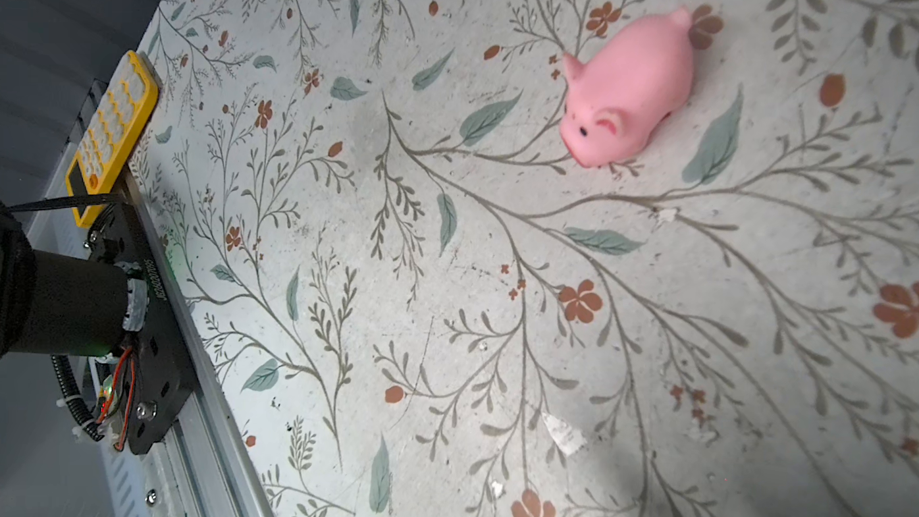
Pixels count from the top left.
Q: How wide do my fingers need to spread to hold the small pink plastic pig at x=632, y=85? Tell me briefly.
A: I'd estimate 2.9 centimetres.
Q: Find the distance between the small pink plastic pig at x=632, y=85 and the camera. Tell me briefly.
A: The small pink plastic pig at x=632, y=85 sits about 13.6 centimetres away.
